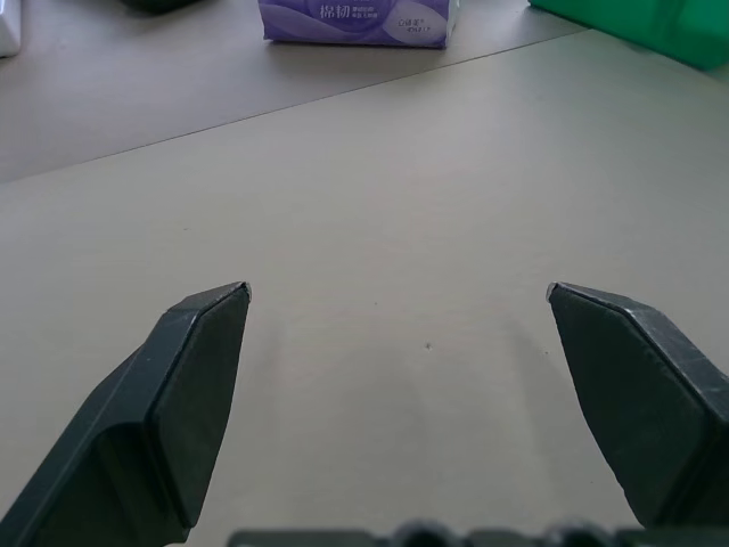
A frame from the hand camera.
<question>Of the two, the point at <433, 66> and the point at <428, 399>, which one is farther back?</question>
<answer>point at <433, 66></answer>
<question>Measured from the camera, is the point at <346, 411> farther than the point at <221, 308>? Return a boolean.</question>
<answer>True</answer>
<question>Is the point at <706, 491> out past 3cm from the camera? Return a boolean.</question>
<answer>True</answer>
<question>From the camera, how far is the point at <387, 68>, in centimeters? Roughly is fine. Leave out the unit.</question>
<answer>25</answer>
